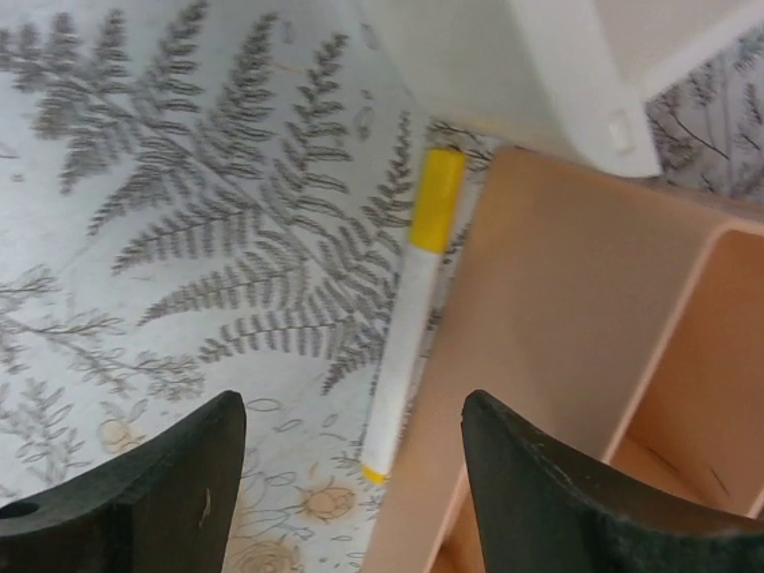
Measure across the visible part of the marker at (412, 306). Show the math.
Actual span ≈ 12.1 cm
Edges: (374, 482), (447, 150)
Span in the image = √((447 − 374)² + (482 − 150)²) = 340 px
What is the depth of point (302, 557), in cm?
24.1
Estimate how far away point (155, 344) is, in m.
0.182
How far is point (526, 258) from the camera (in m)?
0.166
